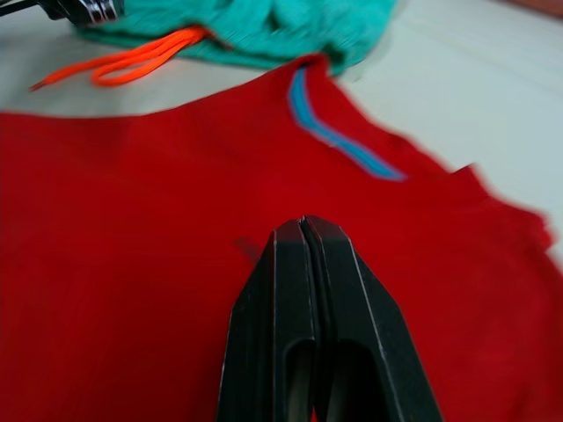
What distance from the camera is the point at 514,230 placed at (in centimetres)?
16.4

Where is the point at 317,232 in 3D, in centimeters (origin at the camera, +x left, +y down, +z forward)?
(-0.8, 0.5, 7.6)

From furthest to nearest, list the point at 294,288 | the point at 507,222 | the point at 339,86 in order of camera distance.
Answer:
the point at 339,86 > the point at 507,222 > the point at 294,288

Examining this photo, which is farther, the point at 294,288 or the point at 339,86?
the point at 339,86

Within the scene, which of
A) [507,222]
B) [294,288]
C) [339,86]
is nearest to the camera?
[294,288]

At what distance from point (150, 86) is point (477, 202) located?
21.8 centimetres

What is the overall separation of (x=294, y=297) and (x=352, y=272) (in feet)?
0.043

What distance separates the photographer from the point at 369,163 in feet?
0.641

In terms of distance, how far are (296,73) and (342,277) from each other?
0.207 m

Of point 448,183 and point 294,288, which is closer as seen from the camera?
point 294,288

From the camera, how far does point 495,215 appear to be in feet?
0.559

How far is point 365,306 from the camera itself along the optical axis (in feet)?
0.197

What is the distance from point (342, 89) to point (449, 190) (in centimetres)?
10.5

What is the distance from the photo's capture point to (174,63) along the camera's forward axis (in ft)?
0.857

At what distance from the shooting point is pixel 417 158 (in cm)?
19.5

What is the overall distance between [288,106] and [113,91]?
121mm

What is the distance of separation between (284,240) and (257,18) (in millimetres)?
260

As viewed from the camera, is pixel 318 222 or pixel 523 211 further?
pixel 523 211

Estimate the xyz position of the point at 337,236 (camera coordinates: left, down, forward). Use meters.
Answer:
(-0.012, 0.006, 0.074)

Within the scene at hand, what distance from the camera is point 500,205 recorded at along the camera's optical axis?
0.172 metres

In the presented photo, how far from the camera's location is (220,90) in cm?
23.8

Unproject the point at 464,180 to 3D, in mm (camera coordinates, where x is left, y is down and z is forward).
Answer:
(-99, -15, 183)

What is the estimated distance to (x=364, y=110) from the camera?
8.90 inches
